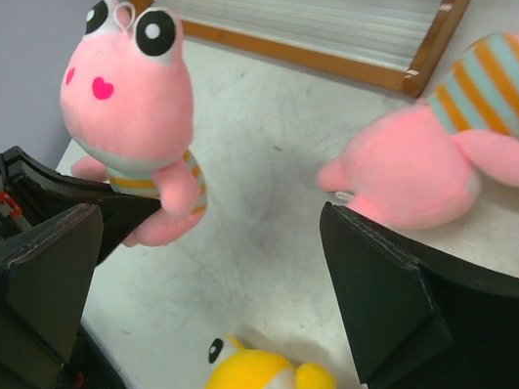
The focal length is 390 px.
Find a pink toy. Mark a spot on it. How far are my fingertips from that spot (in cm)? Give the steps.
Where the fingertips would meet: pixel (203, 207), depth ≈ 14.9 cm
Pink toy: pixel (127, 97), depth ≈ 24.3 cm
Ahead = object depth - fingertip depth = 24.3 - 14.9 = 9.4 cm
Right of the fingertips ≈ -5.0 cm
Down from the fingertips ≈ -5.8 cm
Straight-line distance = sqrt(ahead^2 + right^2 + down^2) = sqrt(9.4^2 + (-5.0)^2 + (-5.8)^2) = 12.1 cm
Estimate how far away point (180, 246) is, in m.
0.50
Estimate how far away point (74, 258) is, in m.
0.12
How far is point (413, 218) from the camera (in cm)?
28.8
